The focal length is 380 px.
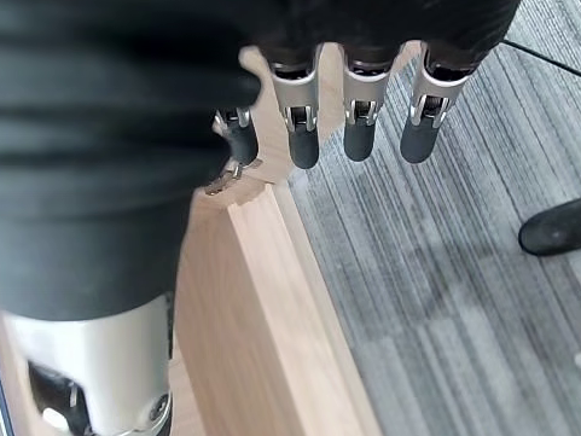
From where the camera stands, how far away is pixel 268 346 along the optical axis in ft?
2.165

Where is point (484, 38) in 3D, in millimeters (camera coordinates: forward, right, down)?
(89, 45, -41)

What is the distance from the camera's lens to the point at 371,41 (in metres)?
0.083

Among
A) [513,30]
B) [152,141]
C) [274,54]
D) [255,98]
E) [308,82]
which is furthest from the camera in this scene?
[513,30]

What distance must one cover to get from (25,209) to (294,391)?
0.654m

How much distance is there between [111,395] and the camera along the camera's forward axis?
0.223 ft

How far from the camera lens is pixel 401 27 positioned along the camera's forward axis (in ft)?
0.260

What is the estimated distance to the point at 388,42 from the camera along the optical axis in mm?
84

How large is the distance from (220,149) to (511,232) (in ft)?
2.020

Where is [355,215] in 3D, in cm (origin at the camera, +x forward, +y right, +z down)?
(69.2, 12.0, -0.5)

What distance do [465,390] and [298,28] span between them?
65.7 cm

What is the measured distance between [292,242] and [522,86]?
430mm

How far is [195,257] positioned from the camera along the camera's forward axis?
0.754 metres

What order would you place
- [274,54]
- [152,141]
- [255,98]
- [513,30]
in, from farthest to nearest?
[513,30], [274,54], [255,98], [152,141]

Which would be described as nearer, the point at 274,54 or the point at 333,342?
the point at 274,54

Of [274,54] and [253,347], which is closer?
[274,54]

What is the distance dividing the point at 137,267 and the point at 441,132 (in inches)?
25.72

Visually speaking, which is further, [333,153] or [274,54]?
[333,153]

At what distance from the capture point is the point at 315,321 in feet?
2.068

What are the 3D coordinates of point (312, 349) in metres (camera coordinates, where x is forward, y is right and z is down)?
(0.628, 0.038, 0.223)

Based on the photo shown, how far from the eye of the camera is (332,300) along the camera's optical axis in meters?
0.700

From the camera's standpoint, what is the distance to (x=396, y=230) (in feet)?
2.148

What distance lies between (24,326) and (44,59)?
40mm
